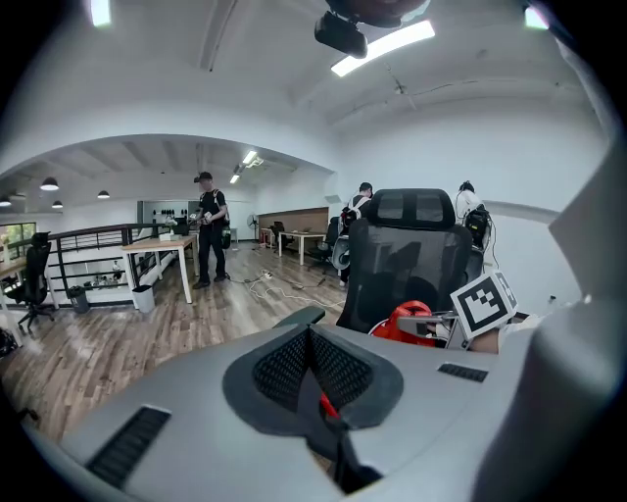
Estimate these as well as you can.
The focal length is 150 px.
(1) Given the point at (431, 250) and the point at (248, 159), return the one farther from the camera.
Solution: point at (248, 159)
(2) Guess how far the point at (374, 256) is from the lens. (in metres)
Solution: 0.60
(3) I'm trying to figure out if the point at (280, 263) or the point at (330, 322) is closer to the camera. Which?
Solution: point at (330, 322)
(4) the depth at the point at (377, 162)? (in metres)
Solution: 2.38
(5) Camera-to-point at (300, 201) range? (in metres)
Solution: 4.40
